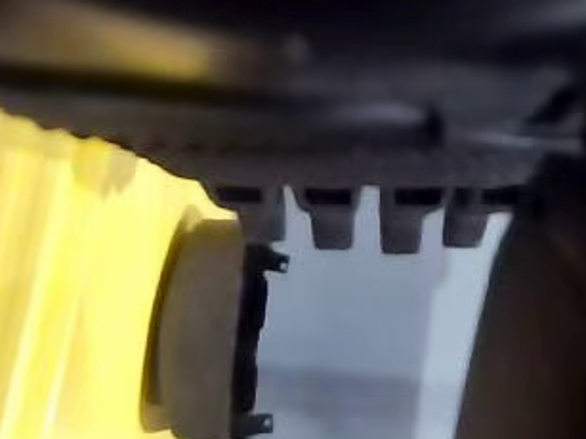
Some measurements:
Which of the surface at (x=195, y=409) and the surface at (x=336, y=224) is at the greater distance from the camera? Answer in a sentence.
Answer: Looking at the surface at (x=195, y=409) and the surface at (x=336, y=224), the one further back is the surface at (x=195, y=409).
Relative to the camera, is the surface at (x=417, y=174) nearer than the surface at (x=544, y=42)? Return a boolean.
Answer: False
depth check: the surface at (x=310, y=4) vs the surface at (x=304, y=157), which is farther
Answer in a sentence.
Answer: When the surface at (x=310, y=4) and the surface at (x=304, y=157) are compared by camera distance, the farther is the surface at (x=304, y=157).
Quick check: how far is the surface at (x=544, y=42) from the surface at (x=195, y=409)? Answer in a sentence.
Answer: Measured point to point, the surface at (x=544, y=42) and the surface at (x=195, y=409) are 29.5 centimetres apart.
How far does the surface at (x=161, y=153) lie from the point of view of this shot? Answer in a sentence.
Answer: The distance from the camera to the surface at (x=161, y=153) is 7.0 centimetres.
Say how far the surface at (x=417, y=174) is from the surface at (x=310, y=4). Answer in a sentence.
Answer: Taking depth into account, the surface at (x=417, y=174) and the surface at (x=310, y=4) are 3.0 centimetres apart.
